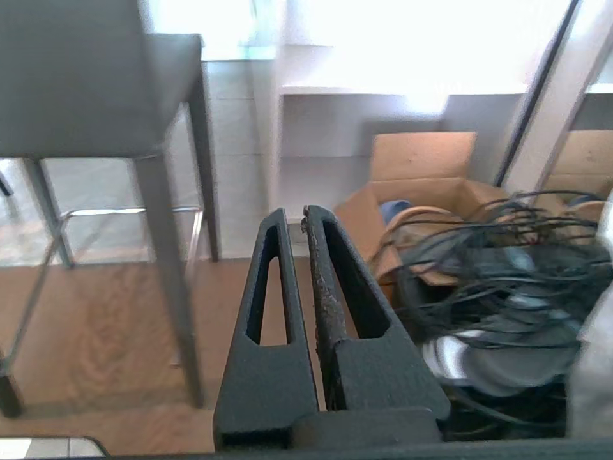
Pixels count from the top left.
From the camera, how far is the surface at (25, 32) in mm? Return JSON.
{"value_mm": 365}
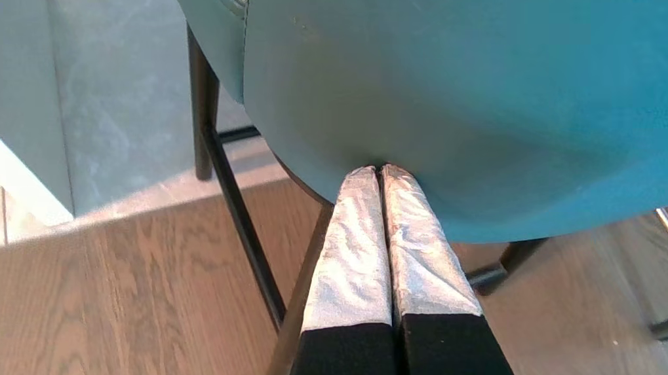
From the camera, how far is the surface at (286, 274) in mm? Return JSON.
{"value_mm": 736}
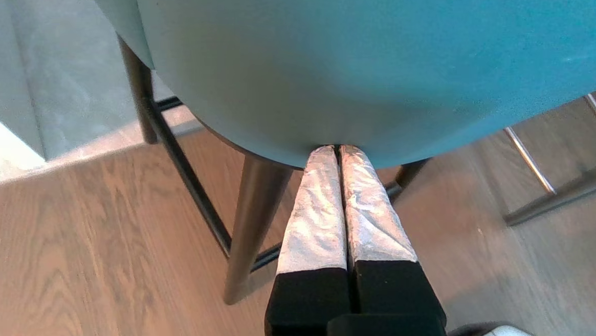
From the camera, how far is the surface at (91, 146) in mm? Return JSON.
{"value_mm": 713}
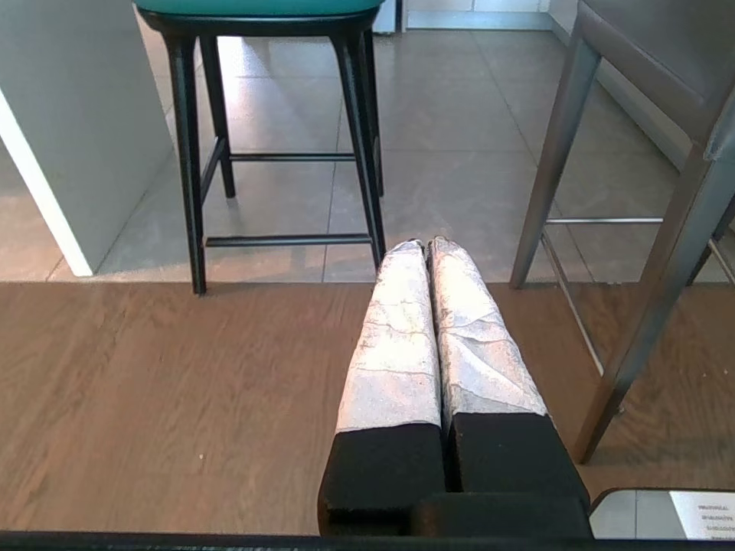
From the camera, how far is the surface at (458, 167) in mm? Return JSON.
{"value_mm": 1493}
